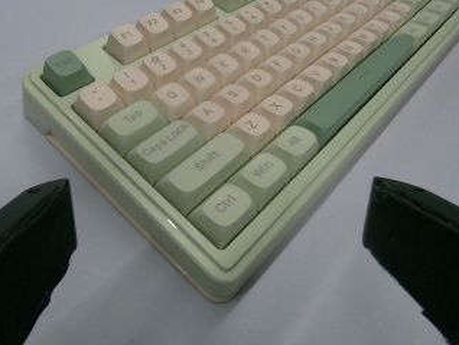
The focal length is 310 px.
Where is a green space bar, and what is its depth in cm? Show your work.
Position in the image: (326, 116)
Edges: (347, 75), (370, 98)
Span in the image = sqrt((370 - 347)^2 + (98 - 75)^2) = 33 px
Physical span: about 1.7 cm
Depth = focal length * physical span / span in the image = 310 * 1.7 / 33 = 16.0 cm
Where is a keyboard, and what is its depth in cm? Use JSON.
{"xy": [212, 110], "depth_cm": 14.6}
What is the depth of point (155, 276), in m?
0.129
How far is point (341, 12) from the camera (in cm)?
21.0
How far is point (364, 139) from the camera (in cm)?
15.5
